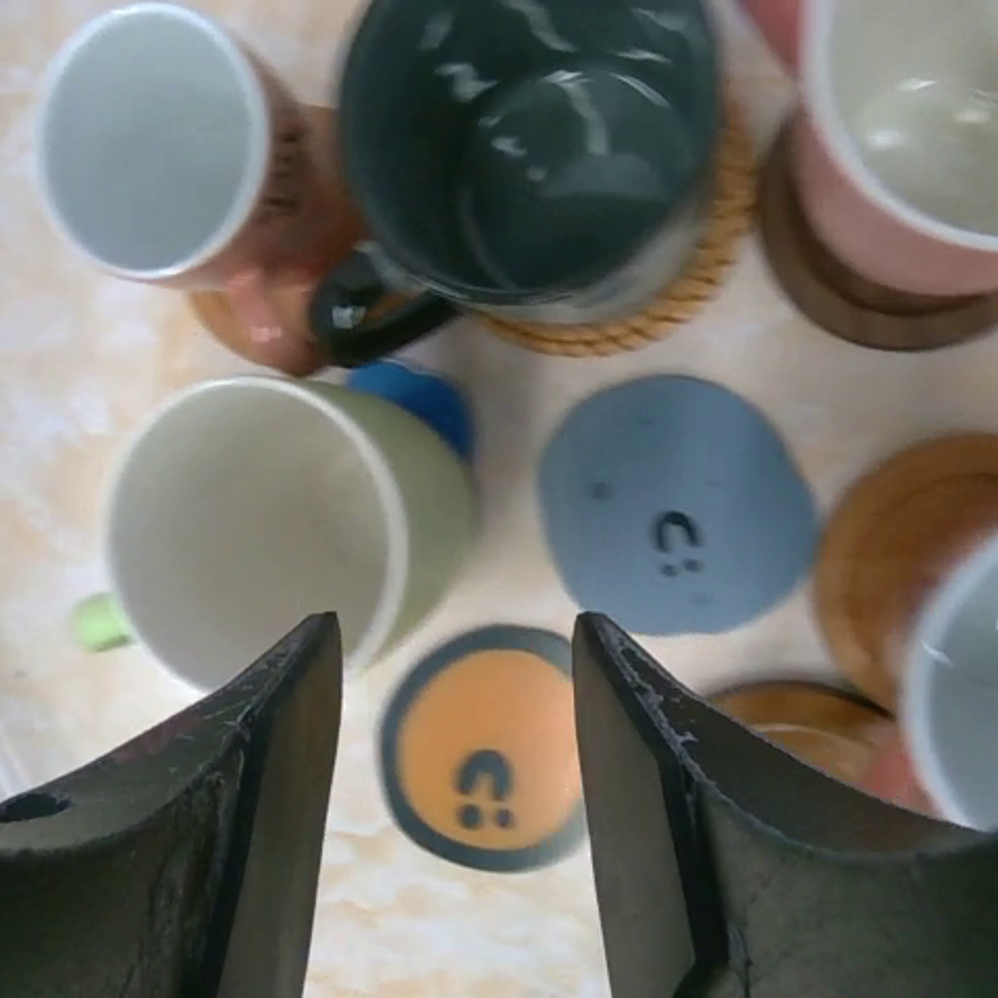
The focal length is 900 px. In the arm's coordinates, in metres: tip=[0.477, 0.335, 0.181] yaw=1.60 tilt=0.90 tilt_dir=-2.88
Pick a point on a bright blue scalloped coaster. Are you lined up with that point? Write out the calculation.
Bright blue scalloped coaster: pixel (678, 508)
Going straight down, the gripper lands at: (593, 565)
Error right in the picture: about 0.028 m
Error up in the picture: about 0.019 m
Picture right, in the arm's axes = (cos(yaw), sin(yaw)) = (cos(1.60), sin(1.60)) = (-0.029, 1.000)
Picture up, in the arm's axes = (-sin(yaw), cos(yaw)) = (-1.000, -0.029)
Move = error right * picture right + error up * picture up = 0.028 * (-0.029, 1.000) + 0.019 * (-1.000, -0.029) = (-0.020, 0.027) m
Goal = tip + move = (0.477, 0.335) + (-0.020, 0.027) = (0.457, 0.362) m
Distance to move = sqrt((-0.020)^2 + 0.027^2) = 0.034 m
Lined up (within 0.02 m)? 0.034 >= 0.02, so no
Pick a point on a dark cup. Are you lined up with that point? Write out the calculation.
Dark cup: pixel (527, 109)
Going straight down, the gripper lands at: (593, 565)
Error right in the picture: about -0.018 m
Error up in the picture: about 0.145 m
Picture right, in the arm's axes = (cos(yaw), sin(yaw)) = (cos(1.60), sin(1.60)) = (-0.029, 1.000)
Picture up, in the arm's axes = (-sin(yaw), cos(yaw)) = (-1.000, -0.029)
Move = error right * picture right + error up * picture up = -0.018 * (-0.029, 1.000) + 0.145 * (-1.000, -0.029) = (-0.144, -0.022) m
Goal = tip + move = (0.477, 0.335) + (-0.144, -0.022) = (0.333, 0.313) m
Distance to move = sqrt((-0.144)^2 + (-0.022)^2) = 0.146 m
Lined up (within 0.02 m)? 0.146 >= 0.02, so no
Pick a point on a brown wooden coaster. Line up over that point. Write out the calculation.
Brown wooden coaster: pixel (868, 312)
Going straight down, the gripper lands at: (593, 565)
Error right in the picture: about 0.083 m
Error up in the picture: about 0.078 m
Picture right, in the arm's axes = (cos(yaw), sin(yaw)) = (cos(1.60), sin(1.60)) = (-0.029, 1.000)
Picture up, in the arm's axes = (-sin(yaw), cos(yaw)) = (-1.000, -0.029)
Move = error right * picture right + error up * picture up = 0.083 * (-0.029, 1.000) + 0.078 * (-1.000, -0.029) = (-0.080, 0.081) m
Goal = tip + move = (0.477, 0.335) + (-0.080, 0.081) = (0.397, 0.416) m
Distance to move = sqrt((-0.080)^2 + 0.081^2) = 0.114 m
Lined up before the move (within 0.02 m)? 0.114 >= 0.02, so no
